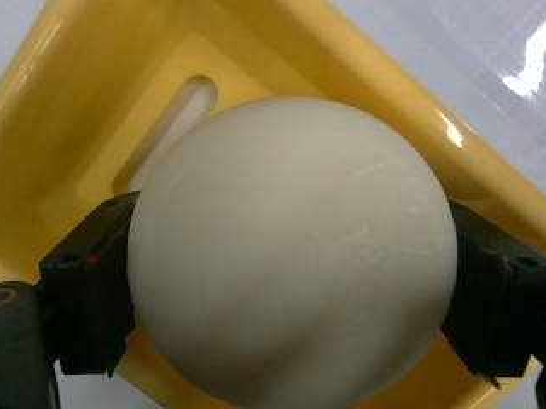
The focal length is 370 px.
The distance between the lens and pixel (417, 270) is 7.2 centimetres.
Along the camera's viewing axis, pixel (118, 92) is 10.2 centimetres out.
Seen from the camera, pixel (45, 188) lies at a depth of 10.3 centimetres.
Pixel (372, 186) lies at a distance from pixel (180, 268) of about 3.9 centimetres.
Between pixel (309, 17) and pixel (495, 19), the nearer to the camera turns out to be pixel (309, 17).
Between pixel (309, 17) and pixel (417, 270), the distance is 5.3 centimetres.
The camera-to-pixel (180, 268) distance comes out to 7.0 centimetres.
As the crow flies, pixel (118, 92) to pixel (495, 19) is 10.7 centimetres.
